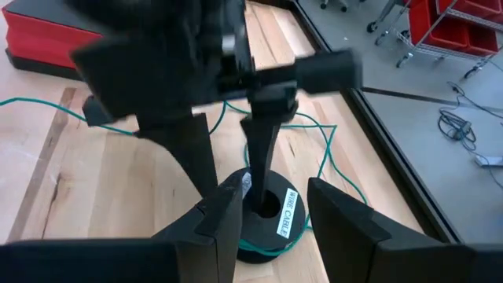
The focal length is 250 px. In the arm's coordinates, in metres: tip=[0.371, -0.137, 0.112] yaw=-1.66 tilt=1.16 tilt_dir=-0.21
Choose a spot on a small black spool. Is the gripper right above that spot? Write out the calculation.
Small black spool: pixel (264, 223)
Spot straight below the gripper: (222, 272)
Offset right in the picture ≈ 0.020 m
Offset up in the picture ≈ 0.023 m
Picture right, in the arm's axes = (cos(yaw), sin(yaw)) = (cos(-1.66), sin(-1.66)) = (-0.089, -0.996)
Picture up, in the arm's axes = (-sin(yaw), cos(yaw)) = (0.996, -0.089)
Move = offset right * picture right + offset up * picture up = 0.020 * (-0.089, -0.996) + 0.023 * (0.996, -0.089) = (0.021, -0.022) m
Target = tip + move = (0.371, -0.137) + (0.021, -0.022) = (0.392, -0.159) m
Length of the move = sqrt(0.021^2 + (-0.022)^2) = 0.030 m
Lined up (within 0.02 m)? 0.030 >= 0.02, so no
